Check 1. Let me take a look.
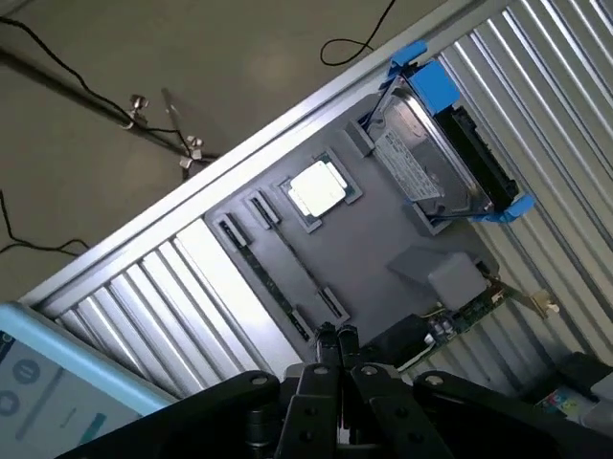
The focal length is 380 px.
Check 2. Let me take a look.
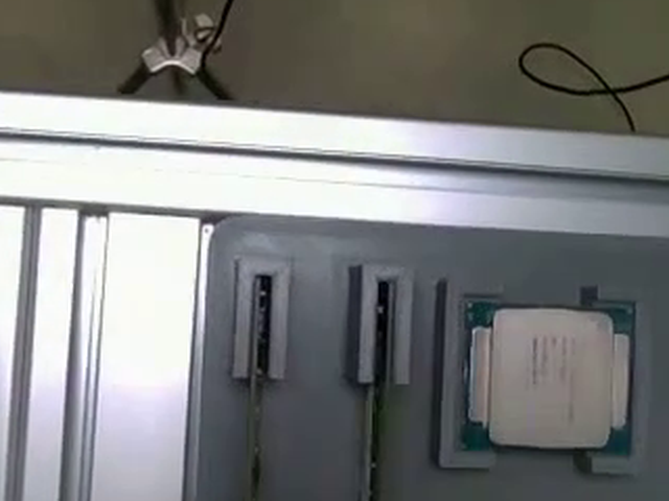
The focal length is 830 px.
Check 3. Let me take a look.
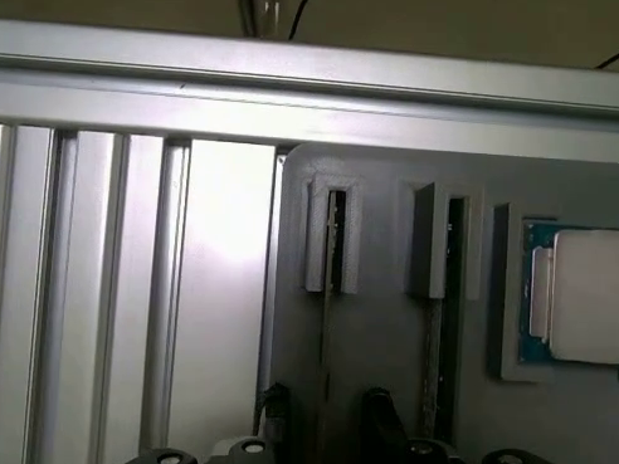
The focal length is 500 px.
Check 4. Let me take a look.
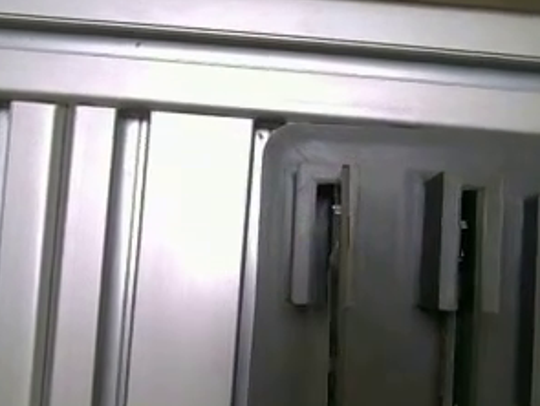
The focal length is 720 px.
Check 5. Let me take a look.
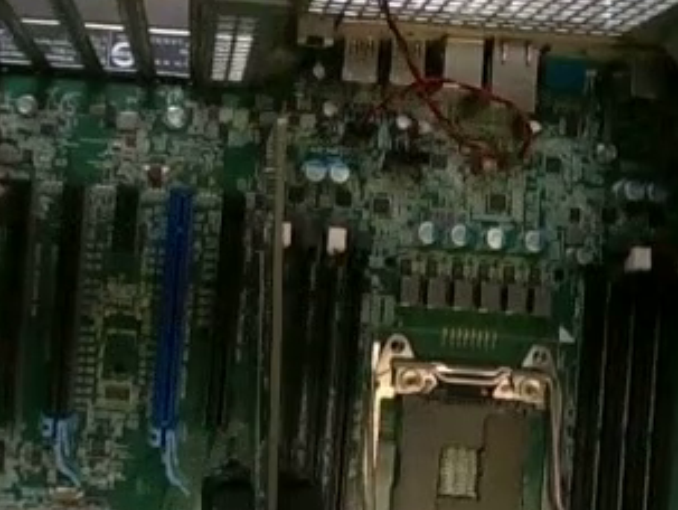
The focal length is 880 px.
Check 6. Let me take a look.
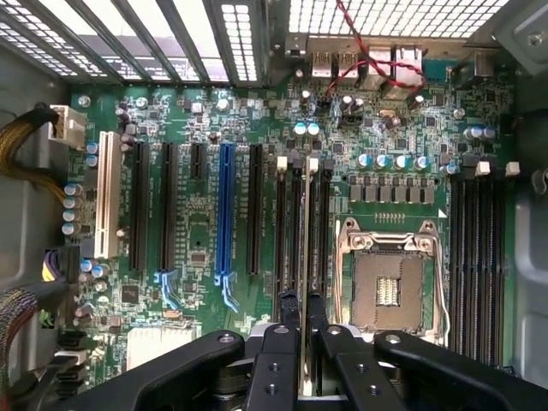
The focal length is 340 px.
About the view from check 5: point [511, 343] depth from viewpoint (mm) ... 358
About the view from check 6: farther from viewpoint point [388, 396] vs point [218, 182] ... point [218, 182]
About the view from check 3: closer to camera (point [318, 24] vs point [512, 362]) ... point [512, 362]
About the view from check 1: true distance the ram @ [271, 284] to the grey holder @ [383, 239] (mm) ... 116
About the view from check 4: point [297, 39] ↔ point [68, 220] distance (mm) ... 83
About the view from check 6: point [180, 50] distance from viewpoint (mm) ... 193
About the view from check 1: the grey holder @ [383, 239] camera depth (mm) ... 364
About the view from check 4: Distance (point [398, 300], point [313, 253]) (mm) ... 34
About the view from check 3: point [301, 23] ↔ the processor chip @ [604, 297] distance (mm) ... 1020
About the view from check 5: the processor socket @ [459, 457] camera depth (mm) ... 352
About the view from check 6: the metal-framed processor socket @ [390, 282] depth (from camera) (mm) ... 236
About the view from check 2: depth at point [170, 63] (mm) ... 738
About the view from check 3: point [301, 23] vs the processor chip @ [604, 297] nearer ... processor chip @ [604, 297]
